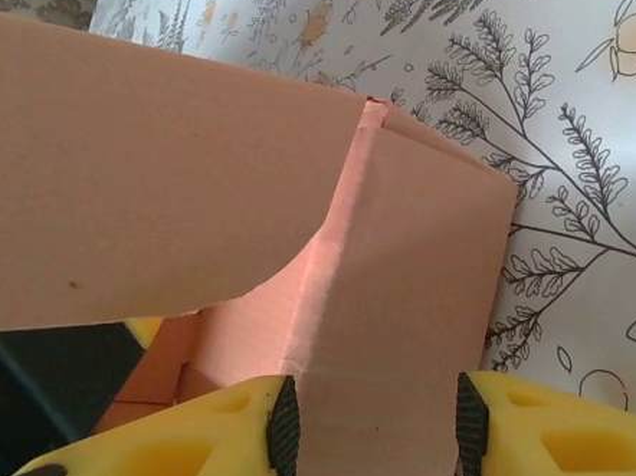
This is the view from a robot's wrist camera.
<question>How much space is there between your fingertips and the orange paper box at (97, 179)?</question>
<answer>56mm</answer>
